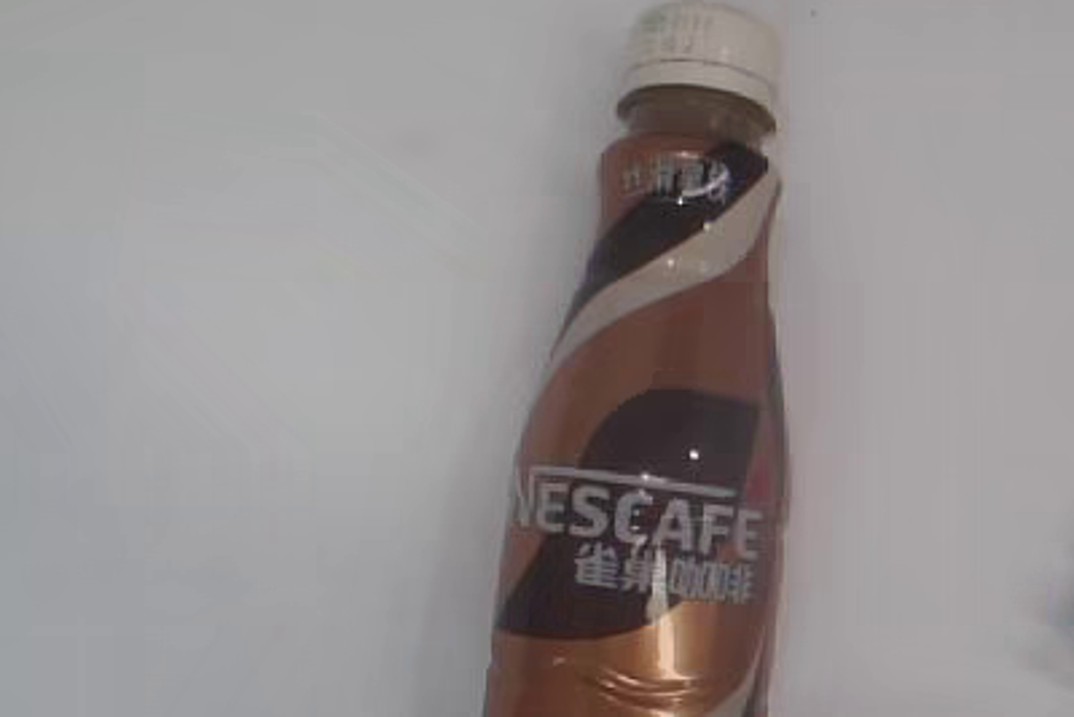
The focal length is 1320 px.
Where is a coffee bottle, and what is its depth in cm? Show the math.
Location: (640, 576)
Opposite edges: (536, 407), (782, 434)
Span in pixels = √((782 − 536)² + (434 − 407)²) = 247 px
True span ≈ 4.9 cm
Distance from the camera = focal length × true span ÷ span in pixels = 1320 × 4.9 ÷ 247 = 26.2 cm
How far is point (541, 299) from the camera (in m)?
0.30
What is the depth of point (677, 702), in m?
0.25
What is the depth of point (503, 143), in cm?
29.7
